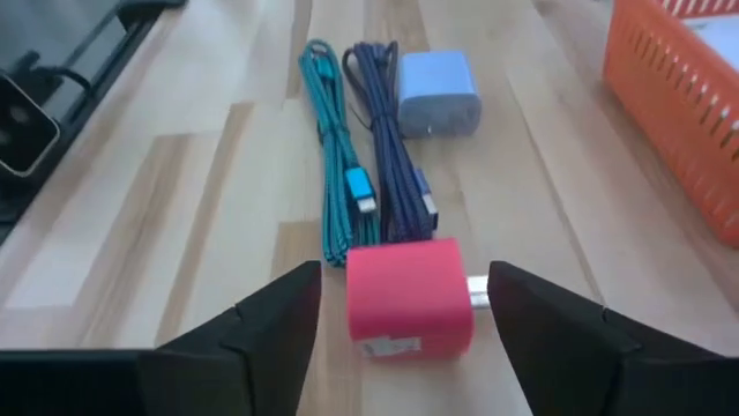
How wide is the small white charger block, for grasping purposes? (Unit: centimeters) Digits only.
3.8
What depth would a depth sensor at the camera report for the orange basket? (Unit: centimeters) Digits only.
16.3
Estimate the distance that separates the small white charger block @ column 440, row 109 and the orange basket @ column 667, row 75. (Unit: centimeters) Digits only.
9.9
